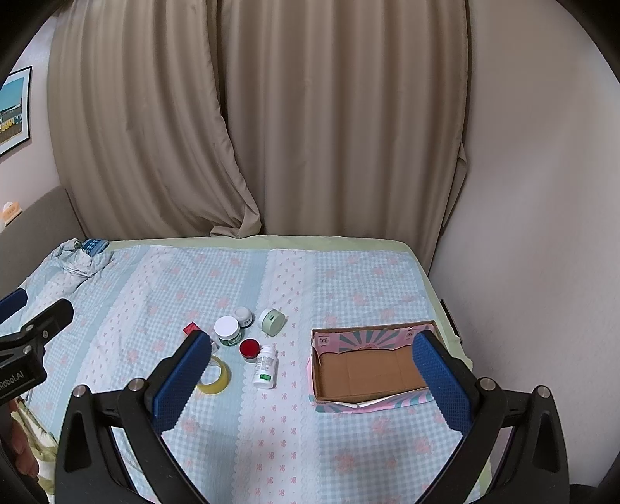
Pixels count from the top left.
Point (198, 426) and point (440, 286): how much farther off is the second one, in millimeters?
710
Compared with point (445, 109), is point (317, 361) closer to the camera? Write 1 for yes and 0 for no.
1
What's the range from the camera to point (403, 216), in millimeters?
1067
